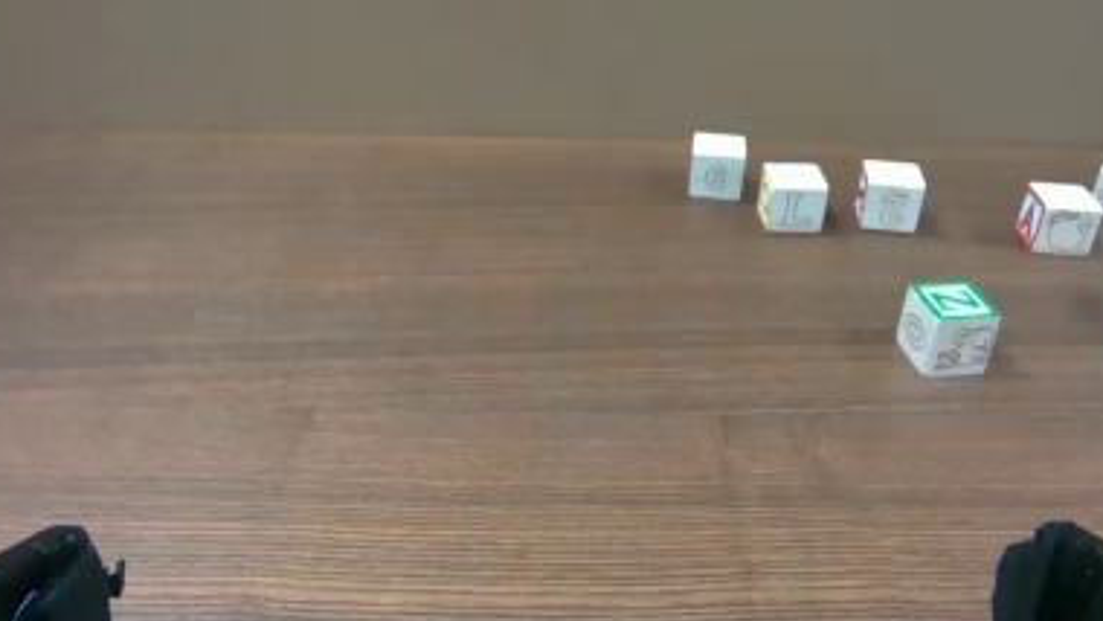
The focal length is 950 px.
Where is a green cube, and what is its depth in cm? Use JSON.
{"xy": [947, 326], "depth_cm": 39.9}
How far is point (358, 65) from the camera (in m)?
0.606
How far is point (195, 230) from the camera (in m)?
0.502
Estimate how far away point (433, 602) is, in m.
0.296
